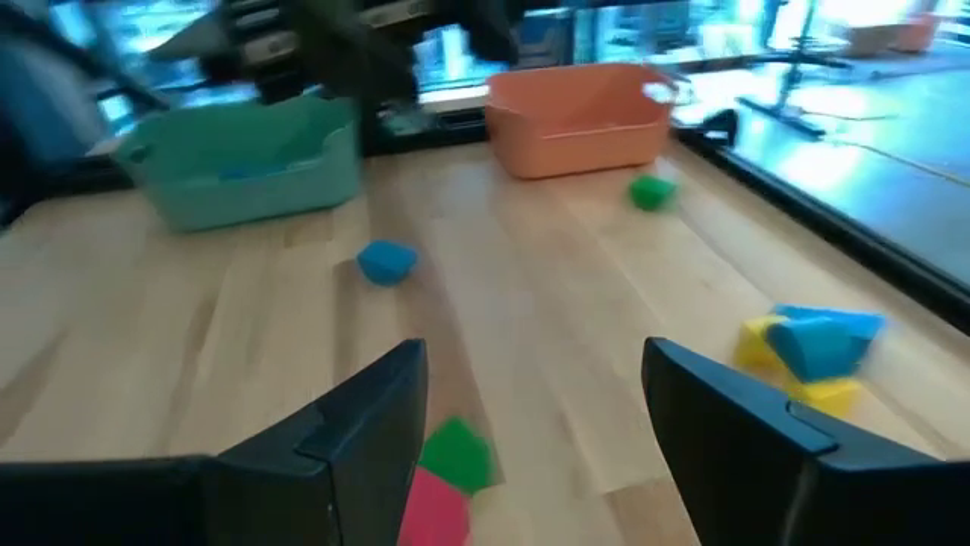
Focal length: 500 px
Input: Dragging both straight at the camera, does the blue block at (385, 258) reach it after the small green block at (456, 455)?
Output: Yes
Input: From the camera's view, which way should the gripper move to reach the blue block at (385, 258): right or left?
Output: Left
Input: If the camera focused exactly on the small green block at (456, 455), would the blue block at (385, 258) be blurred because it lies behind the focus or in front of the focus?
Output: Behind the focus
